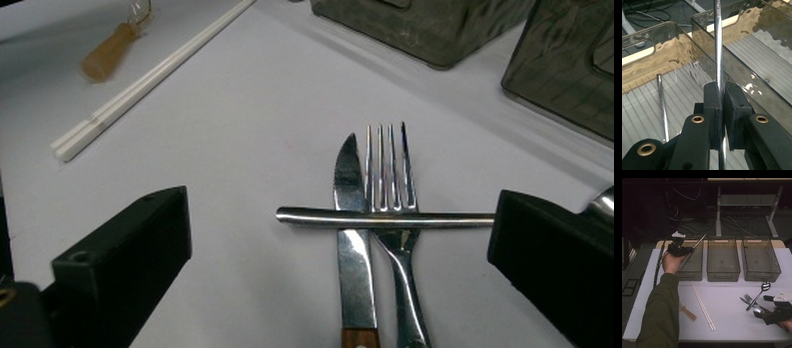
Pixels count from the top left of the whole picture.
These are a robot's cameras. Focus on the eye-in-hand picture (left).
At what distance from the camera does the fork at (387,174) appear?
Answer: About 161 mm from the camera.
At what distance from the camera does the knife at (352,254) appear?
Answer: About 135 mm from the camera.
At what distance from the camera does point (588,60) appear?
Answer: About 149 mm from the camera.
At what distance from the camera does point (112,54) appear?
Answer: About 273 mm from the camera.
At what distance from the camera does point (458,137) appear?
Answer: About 173 mm from the camera.
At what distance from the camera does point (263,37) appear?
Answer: About 273 mm from the camera.
